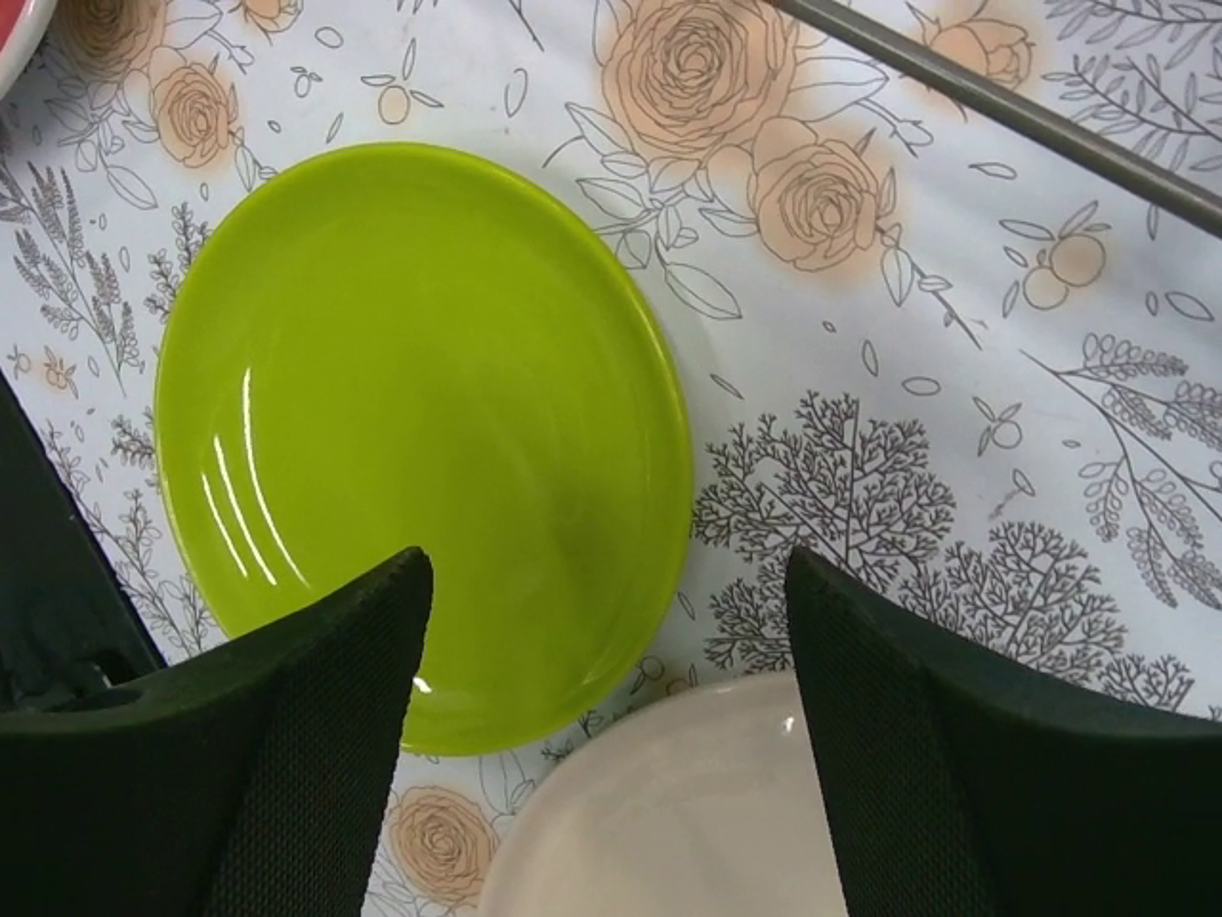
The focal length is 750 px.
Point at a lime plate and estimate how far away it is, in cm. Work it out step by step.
Pixel: (422, 438)
Edge pixels: (184, 283), (673, 599)
Size in the image = √((673 − 184)² + (599 − 283)²) = 582 px
Actual size ≈ 14.8 cm
Distance = focal length × actual size ÷ size in the image = 750 × 14.8 ÷ 582 = 19.1 cm
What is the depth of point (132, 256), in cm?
22.1
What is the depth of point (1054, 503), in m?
0.156
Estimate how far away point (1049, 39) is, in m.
0.143
